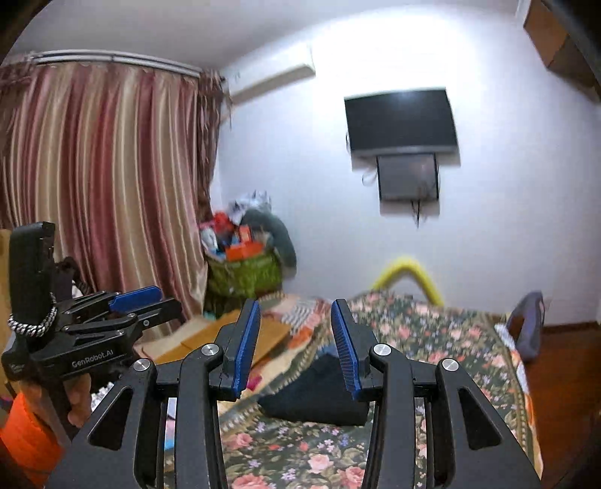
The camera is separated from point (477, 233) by 1.16 metres.
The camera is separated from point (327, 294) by 1.84 metres.
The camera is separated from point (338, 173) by 1.58 metres.
